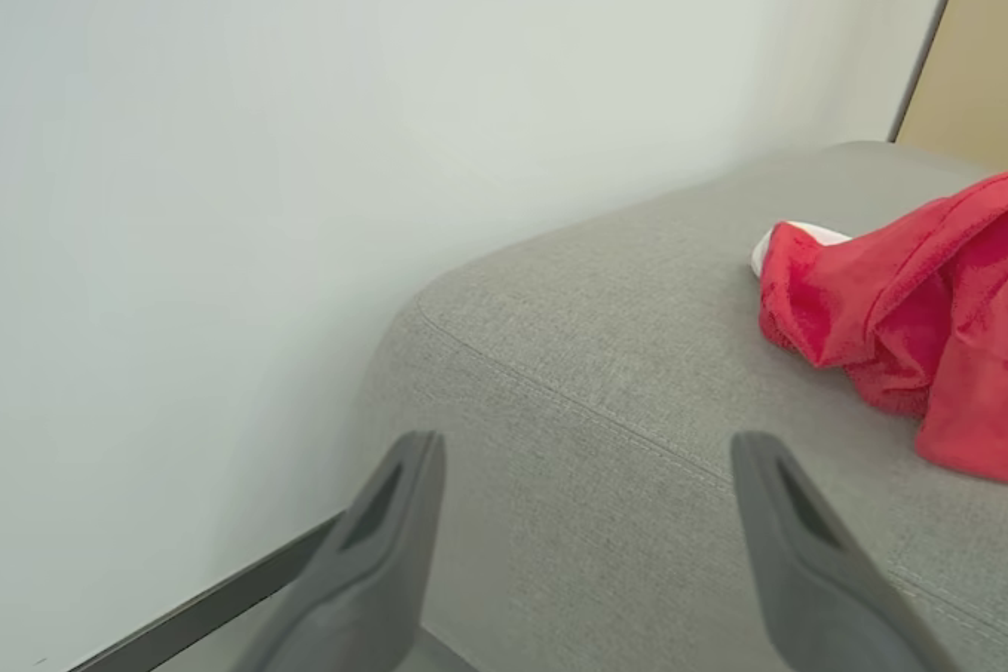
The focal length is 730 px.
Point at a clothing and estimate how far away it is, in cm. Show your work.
Pixel: (930, 306)
Edges: (901, 218), (957, 468)
Size in the image = √((957 − 901)² + (468 − 218)²) = 256 px
Actual size ≈ 12.7 cm
Distance from the camera = focal length × actual size / size in the image = 730 × 12.7 / 256 = 36.2 cm
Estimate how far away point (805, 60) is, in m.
1.118
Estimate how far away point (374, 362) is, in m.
0.480
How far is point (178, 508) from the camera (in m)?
0.520
